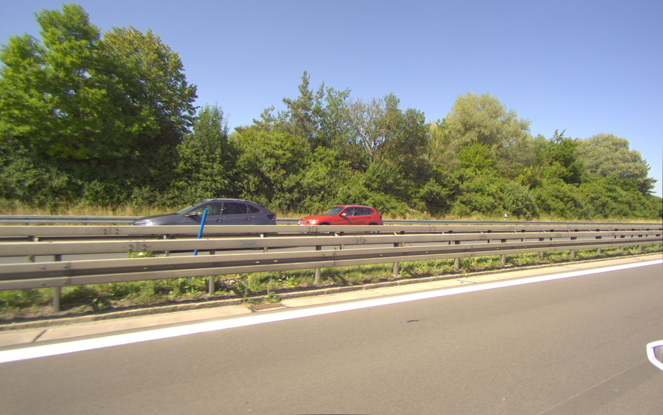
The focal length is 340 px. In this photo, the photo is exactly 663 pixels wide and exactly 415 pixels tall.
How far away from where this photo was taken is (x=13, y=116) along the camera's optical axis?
18.5 metres

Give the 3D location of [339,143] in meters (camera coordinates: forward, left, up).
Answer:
(31.36, -0.48, 5.89)

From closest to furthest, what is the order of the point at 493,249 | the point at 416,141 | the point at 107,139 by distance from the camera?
the point at 493,249 → the point at 107,139 → the point at 416,141

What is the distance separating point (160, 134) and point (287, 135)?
1018cm

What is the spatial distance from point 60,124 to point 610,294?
970 inches

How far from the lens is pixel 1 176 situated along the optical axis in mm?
17442

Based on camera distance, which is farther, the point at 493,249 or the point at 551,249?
the point at 551,249

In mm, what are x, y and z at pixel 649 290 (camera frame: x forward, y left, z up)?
(6869, -6369, -1553)

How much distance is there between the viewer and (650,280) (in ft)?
26.0

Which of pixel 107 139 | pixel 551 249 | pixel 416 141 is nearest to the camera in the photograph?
pixel 551 249

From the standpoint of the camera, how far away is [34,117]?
68.4ft

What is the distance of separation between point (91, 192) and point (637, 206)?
281 feet

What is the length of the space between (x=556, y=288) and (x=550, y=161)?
5991 cm

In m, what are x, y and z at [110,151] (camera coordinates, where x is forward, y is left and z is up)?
(20.71, 13.62, 3.40)

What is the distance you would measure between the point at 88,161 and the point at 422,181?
27731 mm

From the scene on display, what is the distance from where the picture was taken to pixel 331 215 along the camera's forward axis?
11.8 metres

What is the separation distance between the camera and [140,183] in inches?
819

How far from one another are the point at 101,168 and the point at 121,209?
310 cm

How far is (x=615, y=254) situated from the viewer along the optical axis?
13073 mm

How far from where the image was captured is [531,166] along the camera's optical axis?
4780 cm

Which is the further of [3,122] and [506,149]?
[506,149]

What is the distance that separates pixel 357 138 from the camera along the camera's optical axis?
33775mm
